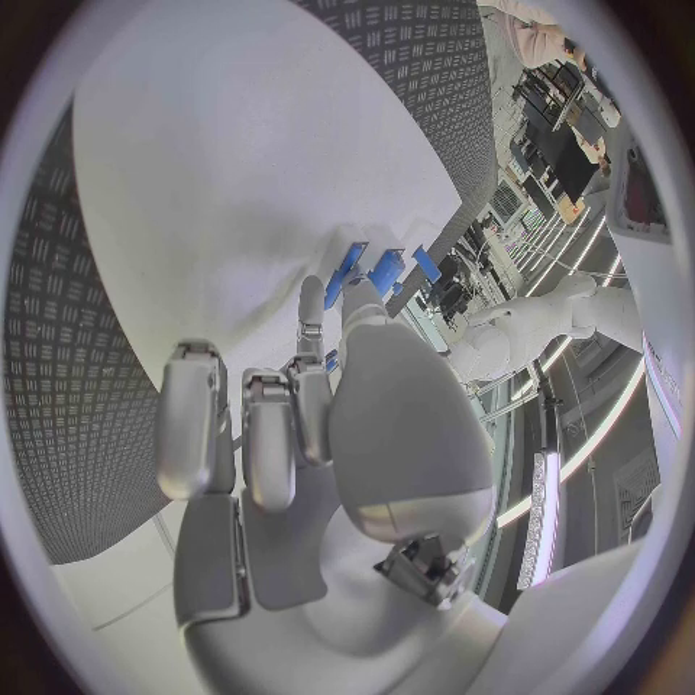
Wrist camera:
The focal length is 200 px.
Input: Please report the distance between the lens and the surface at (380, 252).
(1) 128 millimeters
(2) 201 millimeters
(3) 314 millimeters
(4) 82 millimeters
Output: 1
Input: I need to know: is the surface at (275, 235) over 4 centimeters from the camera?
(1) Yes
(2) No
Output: 1
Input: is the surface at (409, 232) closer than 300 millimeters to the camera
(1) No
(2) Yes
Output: 2
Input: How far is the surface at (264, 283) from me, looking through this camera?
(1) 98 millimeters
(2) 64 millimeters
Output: 1
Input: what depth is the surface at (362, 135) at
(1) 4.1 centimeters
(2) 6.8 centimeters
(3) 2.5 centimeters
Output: 2
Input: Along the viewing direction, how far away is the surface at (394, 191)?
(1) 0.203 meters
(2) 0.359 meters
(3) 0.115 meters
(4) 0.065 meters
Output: 3
